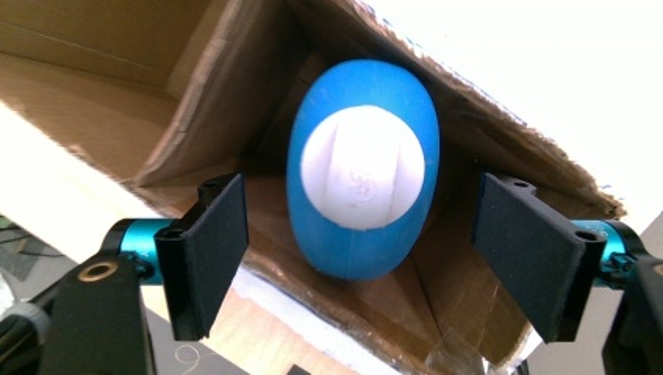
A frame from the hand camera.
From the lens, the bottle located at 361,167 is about 10.0 centimetres away.
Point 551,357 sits 85.5 centimetres from the camera.
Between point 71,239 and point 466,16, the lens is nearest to point 466,16.
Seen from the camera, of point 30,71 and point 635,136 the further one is point 635,136.
